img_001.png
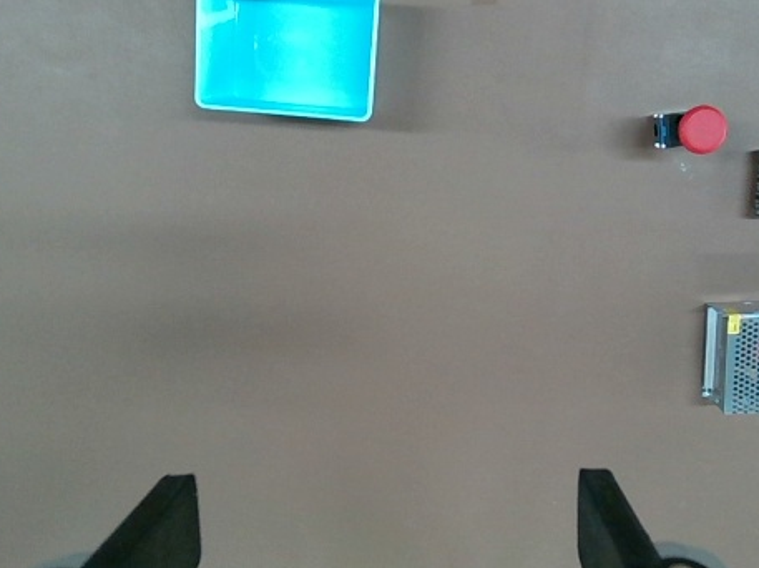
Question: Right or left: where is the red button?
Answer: right

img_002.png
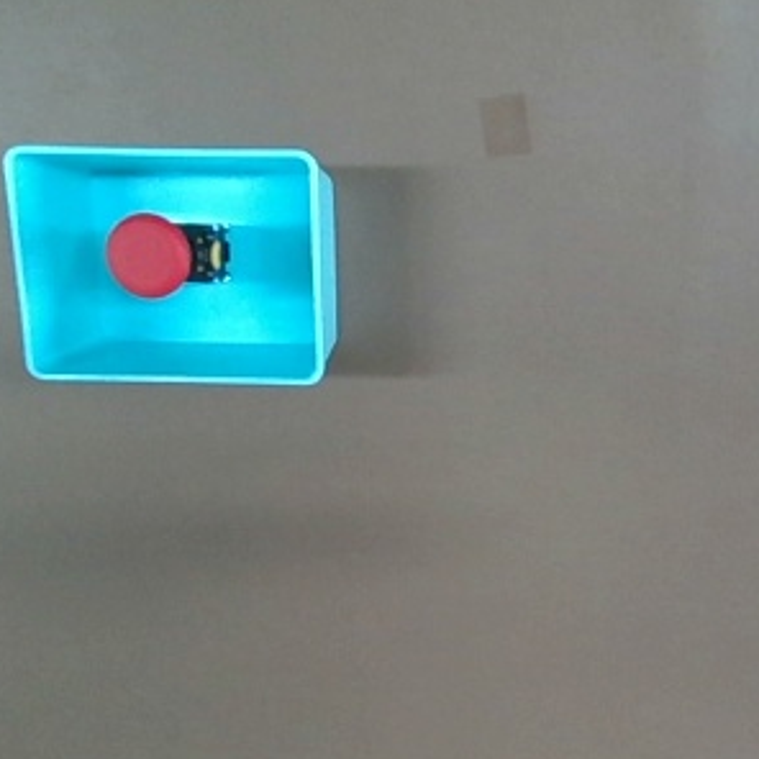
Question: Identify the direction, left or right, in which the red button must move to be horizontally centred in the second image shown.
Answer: right

